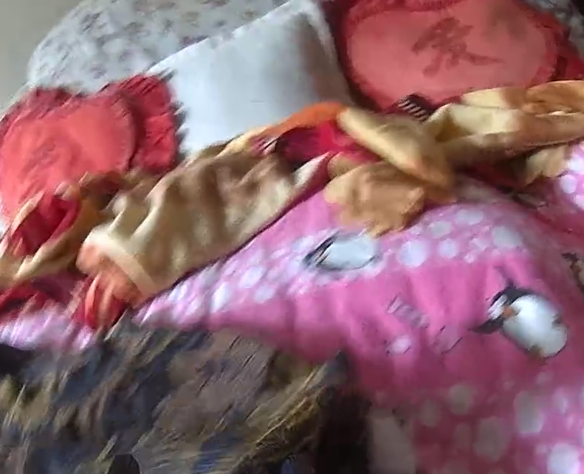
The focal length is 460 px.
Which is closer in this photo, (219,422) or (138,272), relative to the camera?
(219,422)

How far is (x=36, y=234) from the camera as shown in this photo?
381 millimetres

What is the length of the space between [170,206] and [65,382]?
0.528ft

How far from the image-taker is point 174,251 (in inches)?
13.45

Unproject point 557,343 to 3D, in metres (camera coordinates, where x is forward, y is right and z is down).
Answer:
(0.206, 0.142, 0.045)

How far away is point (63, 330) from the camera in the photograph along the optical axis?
1.142 ft

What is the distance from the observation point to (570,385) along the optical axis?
0.194 metres

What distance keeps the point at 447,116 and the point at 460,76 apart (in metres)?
0.282

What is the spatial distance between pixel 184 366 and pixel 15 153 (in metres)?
0.741

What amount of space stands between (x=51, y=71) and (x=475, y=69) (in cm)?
77.0

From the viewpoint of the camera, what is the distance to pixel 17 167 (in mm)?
755

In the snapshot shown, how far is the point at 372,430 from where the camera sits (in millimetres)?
197

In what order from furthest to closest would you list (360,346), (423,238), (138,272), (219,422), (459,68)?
1. (459,68)
2. (138,272)
3. (423,238)
4. (360,346)
5. (219,422)

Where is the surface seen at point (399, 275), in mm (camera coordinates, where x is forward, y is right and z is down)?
(263, 63, 20)

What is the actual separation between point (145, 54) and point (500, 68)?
0.600 meters

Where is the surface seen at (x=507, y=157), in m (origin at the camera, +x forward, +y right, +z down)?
(0.389, 0.201, -0.084)

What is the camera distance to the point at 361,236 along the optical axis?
0.306 m

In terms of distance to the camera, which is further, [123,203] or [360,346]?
[123,203]

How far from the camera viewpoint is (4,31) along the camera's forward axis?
953 mm

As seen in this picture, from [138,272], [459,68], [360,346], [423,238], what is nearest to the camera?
[360,346]

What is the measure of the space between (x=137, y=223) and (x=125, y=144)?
37.0 centimetres

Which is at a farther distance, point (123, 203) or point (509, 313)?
point (123, 203)

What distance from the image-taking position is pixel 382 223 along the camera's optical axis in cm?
30.8
